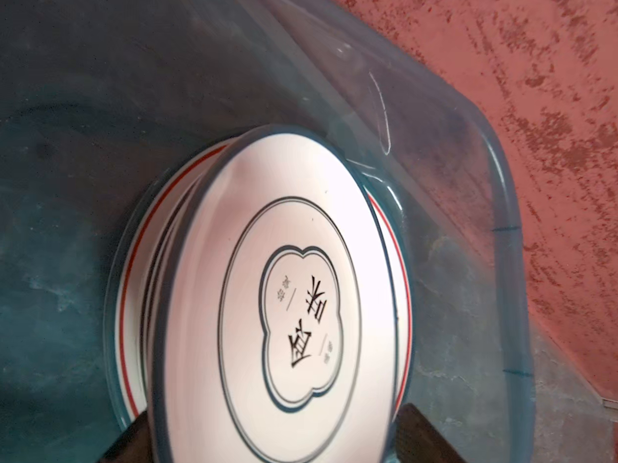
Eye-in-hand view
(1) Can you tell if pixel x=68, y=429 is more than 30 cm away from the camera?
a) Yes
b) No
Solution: b) No
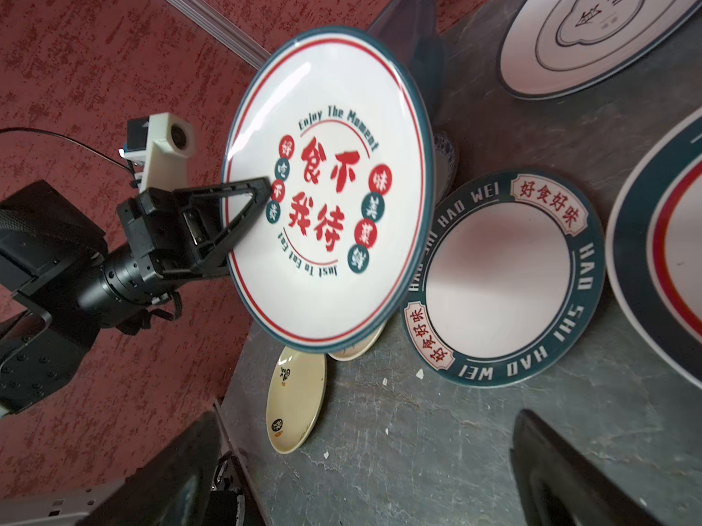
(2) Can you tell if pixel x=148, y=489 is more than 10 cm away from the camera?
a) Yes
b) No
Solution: b) No
